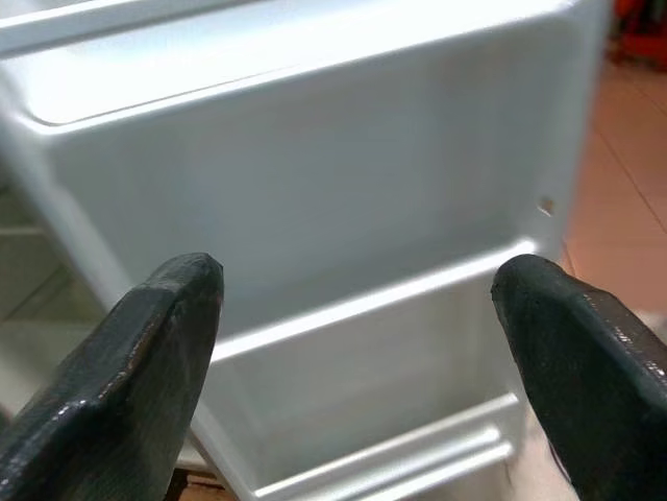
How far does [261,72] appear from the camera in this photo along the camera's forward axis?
0.791ft

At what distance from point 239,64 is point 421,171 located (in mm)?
166

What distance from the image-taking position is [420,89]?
0.29m

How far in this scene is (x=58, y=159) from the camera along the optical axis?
0.778 ft

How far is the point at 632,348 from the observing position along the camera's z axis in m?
0.06

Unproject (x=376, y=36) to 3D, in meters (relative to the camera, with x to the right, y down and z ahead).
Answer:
(0.027, -0.126, 0.249)

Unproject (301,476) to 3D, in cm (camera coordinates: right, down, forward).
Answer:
(-3.7, 29.1, 52.8)

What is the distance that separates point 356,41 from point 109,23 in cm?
13.2

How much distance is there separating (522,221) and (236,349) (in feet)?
0.93

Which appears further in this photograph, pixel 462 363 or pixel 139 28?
pixel 462 363

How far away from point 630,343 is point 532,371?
0.03 meters

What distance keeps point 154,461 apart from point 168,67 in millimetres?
215

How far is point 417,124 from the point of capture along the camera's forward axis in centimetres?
30.6

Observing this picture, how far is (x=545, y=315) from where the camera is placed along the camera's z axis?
8.0cm

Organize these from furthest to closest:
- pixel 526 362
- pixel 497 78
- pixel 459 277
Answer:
pixel 459 277 > pixel 497 78 > pixel 526 362

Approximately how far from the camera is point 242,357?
0.36 meters

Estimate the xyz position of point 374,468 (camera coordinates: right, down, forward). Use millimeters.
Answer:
(59, 297, 558)

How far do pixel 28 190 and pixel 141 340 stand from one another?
231 millimetres

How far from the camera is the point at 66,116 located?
0.23m

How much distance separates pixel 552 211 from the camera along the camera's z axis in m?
0.37

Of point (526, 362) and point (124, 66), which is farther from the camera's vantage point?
point (124, 66)

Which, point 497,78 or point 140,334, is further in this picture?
point 497,78

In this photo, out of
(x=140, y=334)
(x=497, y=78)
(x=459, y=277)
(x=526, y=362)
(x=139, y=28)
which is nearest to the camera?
(x=140, y=334)
